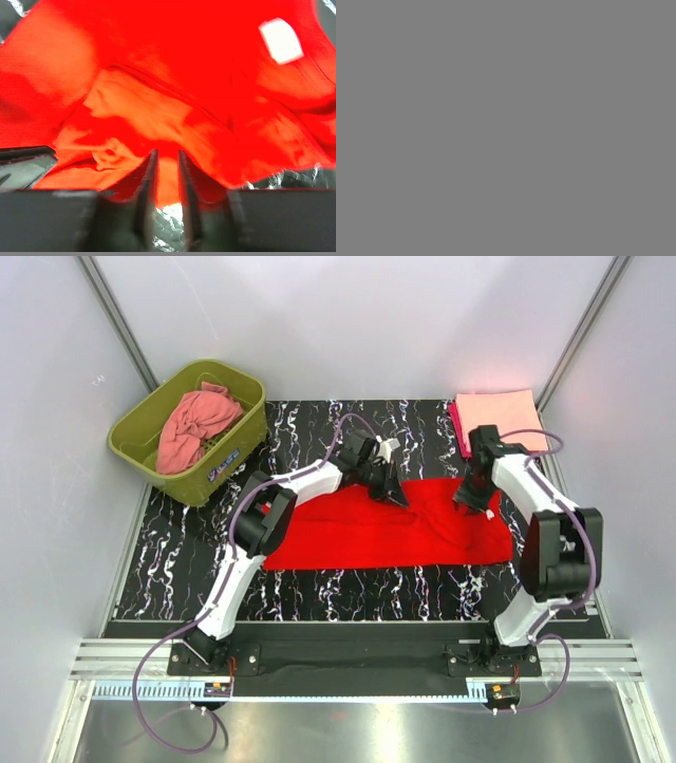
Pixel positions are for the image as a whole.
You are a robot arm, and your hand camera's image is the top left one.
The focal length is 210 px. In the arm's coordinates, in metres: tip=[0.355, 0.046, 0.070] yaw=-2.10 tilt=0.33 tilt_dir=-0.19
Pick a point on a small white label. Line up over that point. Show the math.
Small white label: pixel (281, 41)
Going straight down, the gripper lands at: (174, 122)
Offset right in the image: about 0.078 m
Offset up in the image: about 0.070 m
Image right, in the arm's axes = (cos(yaw), sin(yaw)) = (cos(-2.10), sin(-2.10)) = (-0.505, -0.863)
Image up, in the arm's axes = (-sin(yaw), cos(yaw)) = (0.863, -0.505)
Move = offset right * image right + offset up * image up = 0.078 * (-0.505, -0.863) + 0.070 * (0.863, -0.505) = (0.021, -0.103) m
Target = tip + move = (0.355, 0.046) + (0.021, -0.103) = (0.376, -0.057) m
Distance to move = sqrt(0.021^2 + (-0.103)^2) = 0.105 m
Lined up before moving (within 0.02 m)? 0.105 >= 0.02, so no
